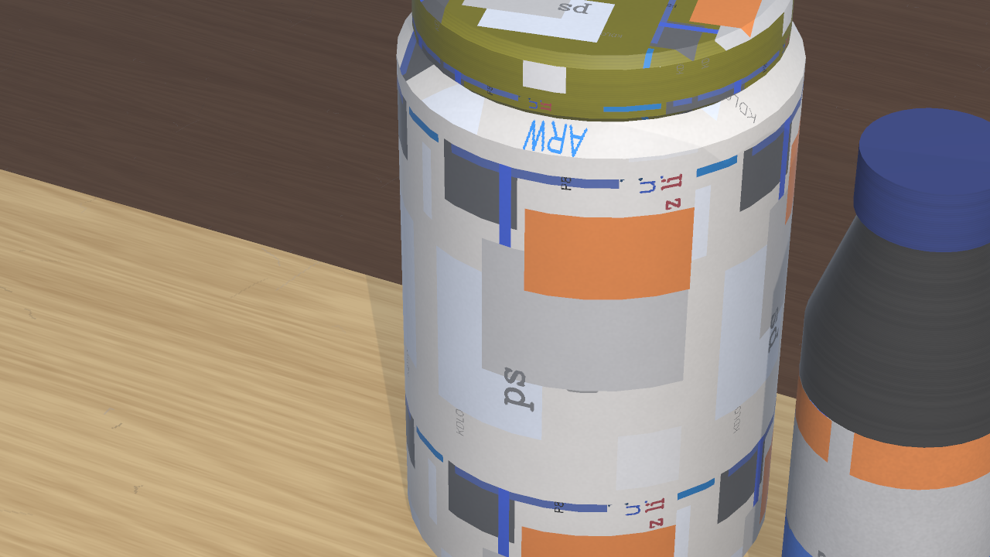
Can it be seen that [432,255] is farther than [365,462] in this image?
No

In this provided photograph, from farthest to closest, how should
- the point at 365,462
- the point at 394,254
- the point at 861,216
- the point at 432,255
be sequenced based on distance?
the point at 394,254, the point at 365,462, the point at 432,255, the point at 861,216

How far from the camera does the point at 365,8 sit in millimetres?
2471

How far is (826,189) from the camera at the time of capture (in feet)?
7.240

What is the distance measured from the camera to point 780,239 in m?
0.518

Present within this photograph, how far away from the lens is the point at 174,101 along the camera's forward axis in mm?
2327

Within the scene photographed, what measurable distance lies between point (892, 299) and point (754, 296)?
0.052 meters

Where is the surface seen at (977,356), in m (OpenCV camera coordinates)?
(0.092, 0.015, 0.471)

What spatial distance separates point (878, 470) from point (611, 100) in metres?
0.090

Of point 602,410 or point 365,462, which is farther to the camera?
point 365,462

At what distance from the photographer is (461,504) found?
54.5 cm

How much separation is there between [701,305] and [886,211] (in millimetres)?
57

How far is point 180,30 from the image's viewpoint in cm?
243.4

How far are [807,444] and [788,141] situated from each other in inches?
2.43

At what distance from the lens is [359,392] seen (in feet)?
2.038

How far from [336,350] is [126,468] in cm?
6.8

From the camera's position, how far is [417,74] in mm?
499

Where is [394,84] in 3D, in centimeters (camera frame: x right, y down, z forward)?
(-9.6, -18.5, 235.2)

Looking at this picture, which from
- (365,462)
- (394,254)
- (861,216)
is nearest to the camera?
(861,216)

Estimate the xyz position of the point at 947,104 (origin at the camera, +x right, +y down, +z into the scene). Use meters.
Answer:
(0.427, -0.164, 2.324)

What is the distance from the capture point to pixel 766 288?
1.705 ft

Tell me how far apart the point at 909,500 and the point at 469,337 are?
0.097 meters

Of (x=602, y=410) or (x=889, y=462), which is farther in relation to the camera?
(x=602, y=410)
